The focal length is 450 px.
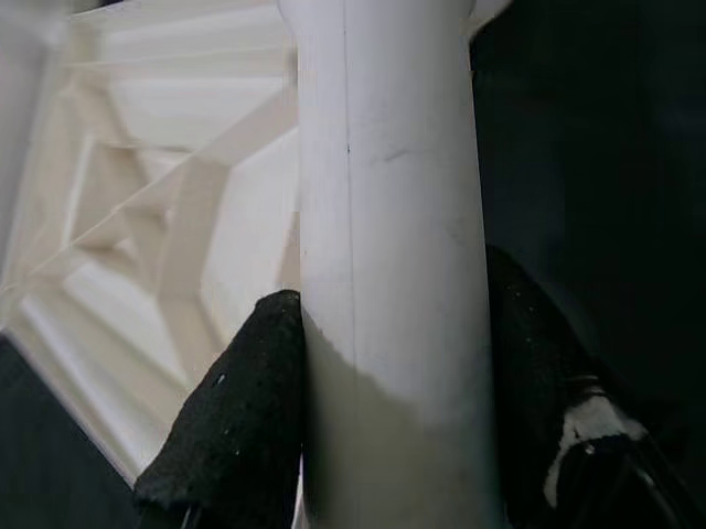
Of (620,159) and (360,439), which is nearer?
(360,439)

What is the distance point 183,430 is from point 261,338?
18 mm

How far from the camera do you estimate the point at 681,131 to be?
17.1 centimetres

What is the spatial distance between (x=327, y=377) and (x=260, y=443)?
0.017 meters

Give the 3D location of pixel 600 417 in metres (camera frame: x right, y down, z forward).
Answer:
(0.030, 0.019, 0.056)

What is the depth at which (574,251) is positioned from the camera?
0.629 feet

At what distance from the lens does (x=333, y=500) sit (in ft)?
0.234

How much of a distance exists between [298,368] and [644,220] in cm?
16.4

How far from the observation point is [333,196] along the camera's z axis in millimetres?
78

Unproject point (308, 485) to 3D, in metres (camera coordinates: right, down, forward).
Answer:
(-0.008, 0.038, 0.077)

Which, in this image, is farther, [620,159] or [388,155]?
[620,159]

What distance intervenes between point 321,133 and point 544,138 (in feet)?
0.515

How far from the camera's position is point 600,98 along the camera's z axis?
0.191 metres

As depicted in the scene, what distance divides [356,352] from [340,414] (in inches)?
0.41

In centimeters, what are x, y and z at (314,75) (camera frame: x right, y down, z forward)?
(-0.8, -3.5, 8.3)

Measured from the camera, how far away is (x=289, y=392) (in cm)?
6.9

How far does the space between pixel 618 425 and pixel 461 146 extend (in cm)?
4.9

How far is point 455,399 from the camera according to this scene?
0.226 ft

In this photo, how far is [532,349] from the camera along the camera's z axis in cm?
6.4

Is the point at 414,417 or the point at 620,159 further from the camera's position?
the point at 620,159

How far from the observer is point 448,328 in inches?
2.78
